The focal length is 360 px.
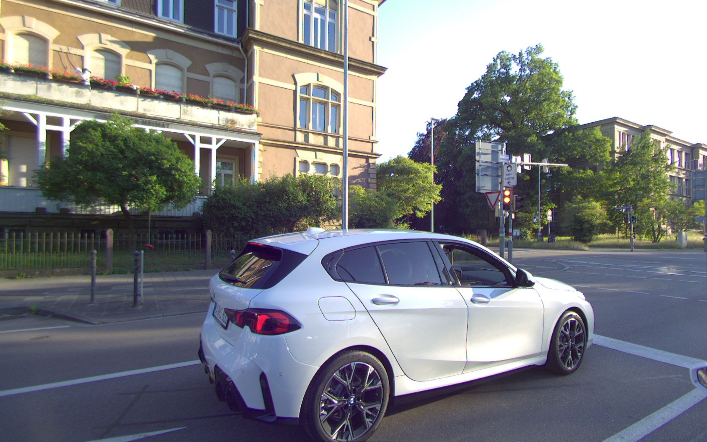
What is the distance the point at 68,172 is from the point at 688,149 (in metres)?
86.4

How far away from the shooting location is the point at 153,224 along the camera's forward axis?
15189 millimetres

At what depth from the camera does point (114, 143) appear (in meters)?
12.1

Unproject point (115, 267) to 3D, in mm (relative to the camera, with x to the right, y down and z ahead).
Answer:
(-7475, 1302, 11246)

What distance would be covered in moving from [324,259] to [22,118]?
18.4 metres

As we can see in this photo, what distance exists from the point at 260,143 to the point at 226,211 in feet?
18.3

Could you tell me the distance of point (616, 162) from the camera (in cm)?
4011

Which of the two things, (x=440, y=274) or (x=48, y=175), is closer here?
(x=440, y=274)

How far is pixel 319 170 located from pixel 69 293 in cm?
1352

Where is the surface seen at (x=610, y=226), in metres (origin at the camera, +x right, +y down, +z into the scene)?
(29.59, 0.35, 42.17)

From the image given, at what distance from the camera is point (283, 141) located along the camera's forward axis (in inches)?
739

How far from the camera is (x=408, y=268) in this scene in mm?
3349

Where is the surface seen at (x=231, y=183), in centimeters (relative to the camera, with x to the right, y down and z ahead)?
(-544, -170, 1577)

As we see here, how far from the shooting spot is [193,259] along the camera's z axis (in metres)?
13.0

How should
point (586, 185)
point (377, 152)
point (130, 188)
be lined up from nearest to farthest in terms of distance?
point (130, 188) → point (377, 152) → point (586, 185)

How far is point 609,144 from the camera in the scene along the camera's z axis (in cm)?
4997

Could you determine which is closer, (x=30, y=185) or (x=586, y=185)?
(x=30, y=185)

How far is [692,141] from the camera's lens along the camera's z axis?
207 feet

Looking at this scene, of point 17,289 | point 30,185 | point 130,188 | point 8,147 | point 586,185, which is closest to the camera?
point 17,289

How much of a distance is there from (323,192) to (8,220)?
11369 mm

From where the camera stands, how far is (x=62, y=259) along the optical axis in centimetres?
1100

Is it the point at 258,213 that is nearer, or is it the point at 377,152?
the point at 258,213

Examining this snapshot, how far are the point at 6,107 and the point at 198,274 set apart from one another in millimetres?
9635
